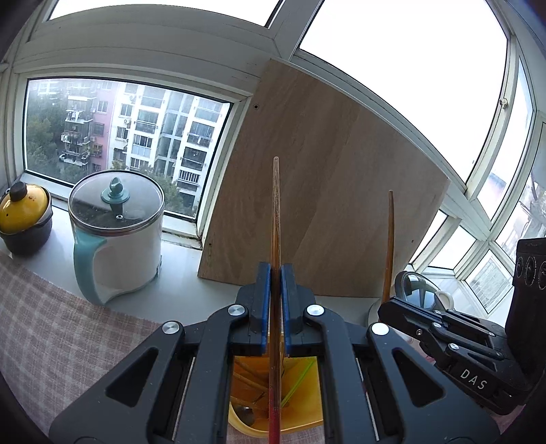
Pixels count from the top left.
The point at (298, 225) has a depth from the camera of 15.1 in.
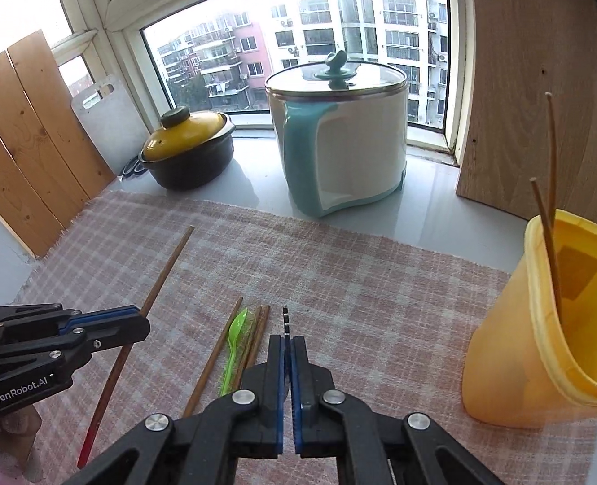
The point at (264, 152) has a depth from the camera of 18.6 in.
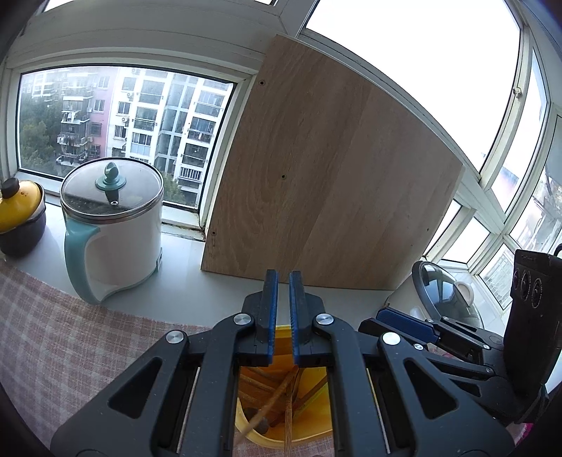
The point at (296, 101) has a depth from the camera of 10.9 in.
